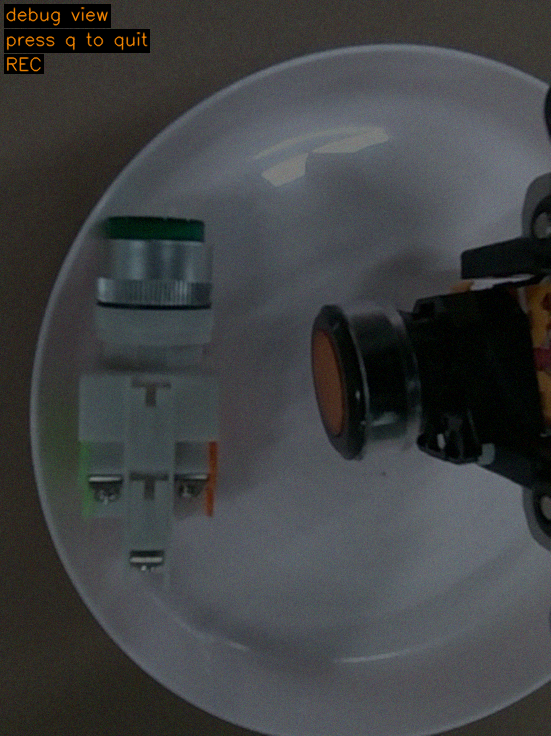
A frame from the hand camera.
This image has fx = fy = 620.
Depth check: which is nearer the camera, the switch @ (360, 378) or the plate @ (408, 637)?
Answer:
The switch
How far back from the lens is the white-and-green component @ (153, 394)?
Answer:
13.4 centimeters
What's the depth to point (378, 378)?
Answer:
12.7 centimeters
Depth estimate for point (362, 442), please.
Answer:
13.2 centimeters
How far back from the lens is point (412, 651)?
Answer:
19.3 centimeters
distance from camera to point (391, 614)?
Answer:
19.2 centimeters
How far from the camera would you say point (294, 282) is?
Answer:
16.9 centimeters
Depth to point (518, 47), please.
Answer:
17.0 centimeters
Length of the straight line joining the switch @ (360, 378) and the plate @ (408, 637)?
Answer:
10.4 centimeters
